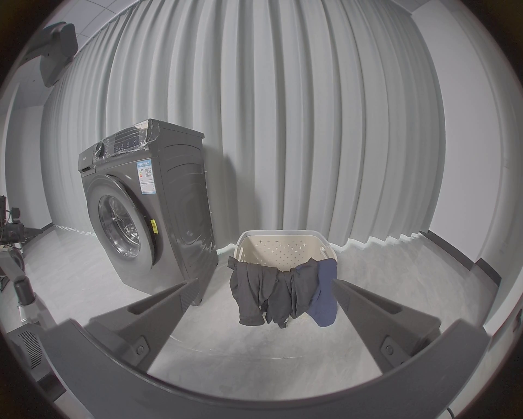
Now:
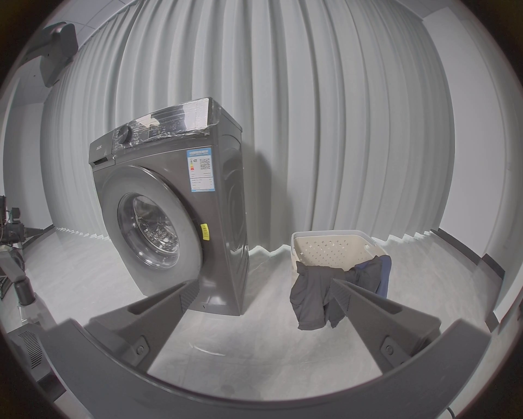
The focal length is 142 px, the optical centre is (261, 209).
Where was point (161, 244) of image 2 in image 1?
[132, 236]
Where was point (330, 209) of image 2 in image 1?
[297, 210]
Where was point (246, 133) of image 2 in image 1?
[212, 138]
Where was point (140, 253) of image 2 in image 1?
[115, 242]
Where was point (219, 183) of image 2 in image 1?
[160, 187]
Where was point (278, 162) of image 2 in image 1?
[243, 164]
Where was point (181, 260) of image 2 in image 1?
[140, 250]
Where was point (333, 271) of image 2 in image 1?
[261, 270]
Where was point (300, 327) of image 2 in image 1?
[240, 322]
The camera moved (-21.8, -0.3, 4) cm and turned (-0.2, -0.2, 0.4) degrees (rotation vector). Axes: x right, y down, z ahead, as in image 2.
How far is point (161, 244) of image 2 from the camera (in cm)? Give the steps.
Match in image 1: (132, 236)
Lens distortion: too large to triangulate
Estimated depth ≈ 53.3 cm
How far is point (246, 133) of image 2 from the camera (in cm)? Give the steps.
Match in image 1: (212, 138)
Lens distortion: too large to triangulate
Estimated depth ≈ 78.4 cm
